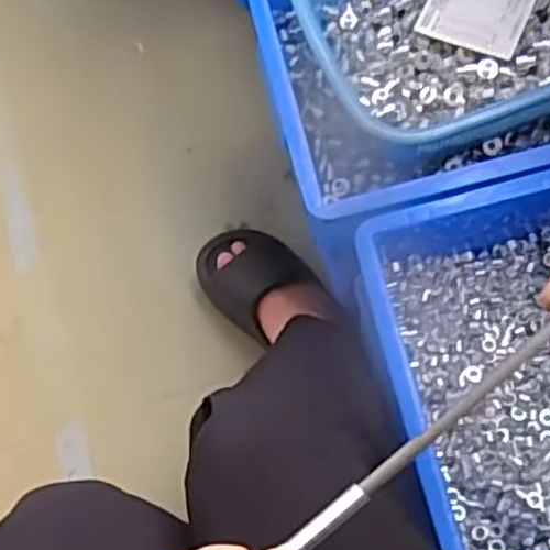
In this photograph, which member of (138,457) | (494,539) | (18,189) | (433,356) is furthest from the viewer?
(18,189)

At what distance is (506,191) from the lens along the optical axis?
2.099ft

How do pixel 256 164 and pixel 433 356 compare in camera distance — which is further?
pixel 256 164

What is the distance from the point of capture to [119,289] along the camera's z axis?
96.8 centimetres

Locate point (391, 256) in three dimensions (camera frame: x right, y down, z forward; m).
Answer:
(0.103, -0.015, 0.694)

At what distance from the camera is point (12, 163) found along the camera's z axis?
105.7cm

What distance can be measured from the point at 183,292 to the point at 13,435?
27.5 cm

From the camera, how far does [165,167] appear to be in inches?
40.63

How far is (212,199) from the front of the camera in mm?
1018

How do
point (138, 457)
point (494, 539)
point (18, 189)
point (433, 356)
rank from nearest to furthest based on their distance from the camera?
point (494, 539) → point (433, 356) → point (138, 457) → point (18, 189)

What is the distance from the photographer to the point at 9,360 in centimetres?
97.8

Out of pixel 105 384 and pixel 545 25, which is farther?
pixel 105 384

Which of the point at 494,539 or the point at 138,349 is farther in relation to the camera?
the point at 138,349

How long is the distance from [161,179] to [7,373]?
0.312m

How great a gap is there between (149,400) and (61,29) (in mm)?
578

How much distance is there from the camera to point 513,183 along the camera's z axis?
64.0cm

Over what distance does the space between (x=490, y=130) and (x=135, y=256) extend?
1.549 ft

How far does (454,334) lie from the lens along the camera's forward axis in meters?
0.679

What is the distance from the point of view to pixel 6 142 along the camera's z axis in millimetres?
1115

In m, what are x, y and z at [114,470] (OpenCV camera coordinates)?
(-0.193, 0.236, 0.928)

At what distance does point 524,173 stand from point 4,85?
805 millimetres

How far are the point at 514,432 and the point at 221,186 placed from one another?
531 mm

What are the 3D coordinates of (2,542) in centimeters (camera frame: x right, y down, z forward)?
(-17.4, 17.1, 48.8)
